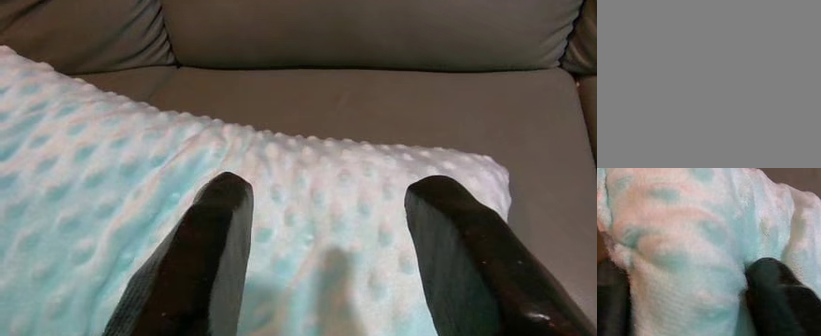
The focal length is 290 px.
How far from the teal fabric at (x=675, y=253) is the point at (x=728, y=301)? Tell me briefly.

My estimate is 1.8 centimeters.

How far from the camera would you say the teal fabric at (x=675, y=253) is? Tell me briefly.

I'd say 7.2 centimeters.

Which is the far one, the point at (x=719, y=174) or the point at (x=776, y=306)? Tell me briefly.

The point at (x=719, y=174) lies farther out.

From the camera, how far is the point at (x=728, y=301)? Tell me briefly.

I'd say 7.3 centimeters.

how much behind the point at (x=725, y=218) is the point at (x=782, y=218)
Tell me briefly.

About 3.4 centimeters further away.

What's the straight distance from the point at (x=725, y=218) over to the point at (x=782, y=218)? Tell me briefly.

roughly 4.3 centimeters

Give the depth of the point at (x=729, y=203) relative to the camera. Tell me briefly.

Looks like 10.0 centimeters.

